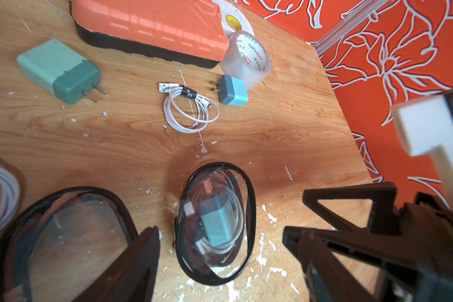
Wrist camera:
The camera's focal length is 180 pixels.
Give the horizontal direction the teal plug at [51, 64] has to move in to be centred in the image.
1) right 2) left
1
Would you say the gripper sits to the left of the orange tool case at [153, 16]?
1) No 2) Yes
1
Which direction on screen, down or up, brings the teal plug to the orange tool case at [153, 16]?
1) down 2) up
2
